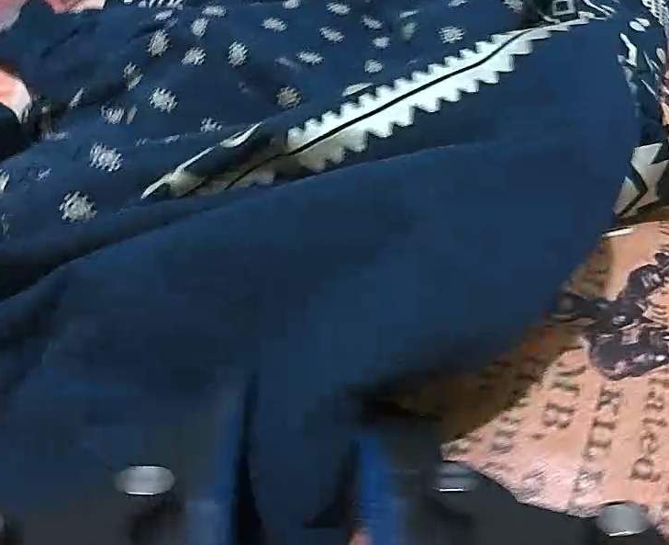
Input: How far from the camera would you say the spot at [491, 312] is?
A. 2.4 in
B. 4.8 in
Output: B
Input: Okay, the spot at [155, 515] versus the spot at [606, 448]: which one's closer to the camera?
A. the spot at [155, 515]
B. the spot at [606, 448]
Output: A
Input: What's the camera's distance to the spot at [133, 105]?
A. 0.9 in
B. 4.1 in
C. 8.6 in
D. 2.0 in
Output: C
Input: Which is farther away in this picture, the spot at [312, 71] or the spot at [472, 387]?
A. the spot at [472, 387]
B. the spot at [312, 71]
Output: B
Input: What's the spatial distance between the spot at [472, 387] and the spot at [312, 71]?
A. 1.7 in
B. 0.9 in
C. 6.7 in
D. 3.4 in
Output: C
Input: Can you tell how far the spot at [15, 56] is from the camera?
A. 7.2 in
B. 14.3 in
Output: B
